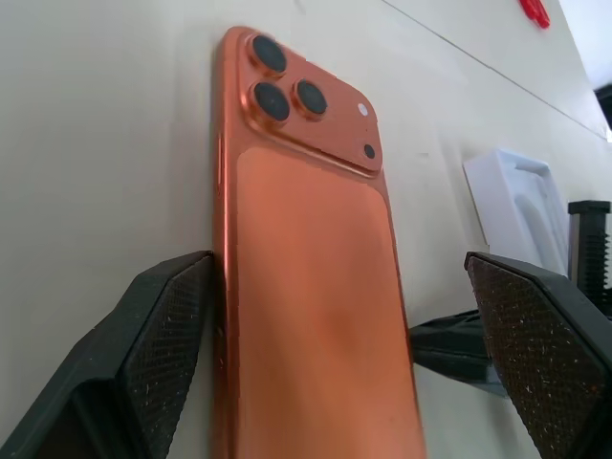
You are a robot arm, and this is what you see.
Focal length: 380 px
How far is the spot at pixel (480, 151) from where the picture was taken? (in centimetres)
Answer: 24.6 centimetres.
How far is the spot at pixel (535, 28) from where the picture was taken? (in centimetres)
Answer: 47.5 centimetres.
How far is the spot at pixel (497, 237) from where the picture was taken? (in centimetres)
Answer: 20.9 centimetres.
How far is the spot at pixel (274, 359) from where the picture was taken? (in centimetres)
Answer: 9.3 centimetres.
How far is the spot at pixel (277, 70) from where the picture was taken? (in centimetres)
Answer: 12.0 centimetres.
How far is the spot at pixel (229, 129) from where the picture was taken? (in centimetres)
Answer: 10.4 centimetres.
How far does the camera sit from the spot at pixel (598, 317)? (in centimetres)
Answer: 6.3 centimetres.
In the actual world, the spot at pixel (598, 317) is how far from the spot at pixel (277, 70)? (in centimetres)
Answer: 10.5 centimetres.
